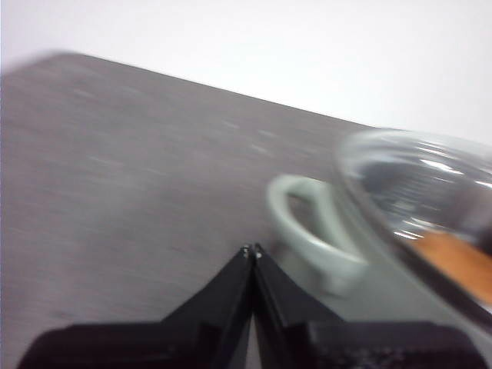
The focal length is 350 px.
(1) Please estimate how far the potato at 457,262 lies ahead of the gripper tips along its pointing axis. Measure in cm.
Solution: approx. 13.1 cm
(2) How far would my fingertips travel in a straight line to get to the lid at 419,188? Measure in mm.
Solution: approx. 208 mm
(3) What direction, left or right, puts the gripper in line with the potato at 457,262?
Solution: right
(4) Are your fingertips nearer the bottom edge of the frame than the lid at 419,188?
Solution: yes
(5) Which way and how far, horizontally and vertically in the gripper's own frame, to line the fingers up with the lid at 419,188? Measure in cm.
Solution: right: 13.7 cm, then down: 3.2 cm
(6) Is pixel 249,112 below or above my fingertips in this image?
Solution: above
